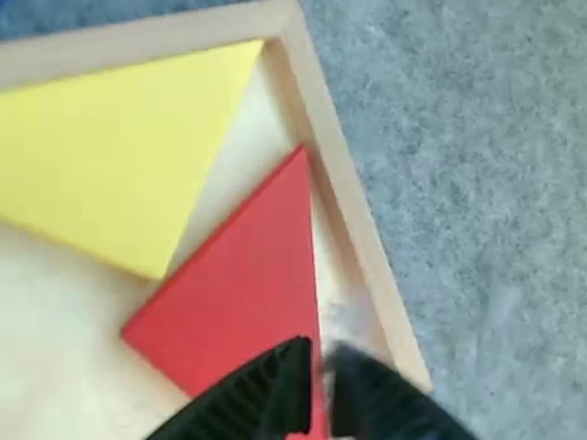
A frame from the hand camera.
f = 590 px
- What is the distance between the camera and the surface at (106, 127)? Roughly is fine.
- 6 inches
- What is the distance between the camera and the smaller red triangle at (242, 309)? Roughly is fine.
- 6 inches
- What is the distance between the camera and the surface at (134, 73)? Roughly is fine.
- 6 inches
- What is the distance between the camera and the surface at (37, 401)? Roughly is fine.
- 5 inches
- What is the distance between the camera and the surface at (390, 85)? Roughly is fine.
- 8 inches
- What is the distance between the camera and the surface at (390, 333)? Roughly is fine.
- 7 inches
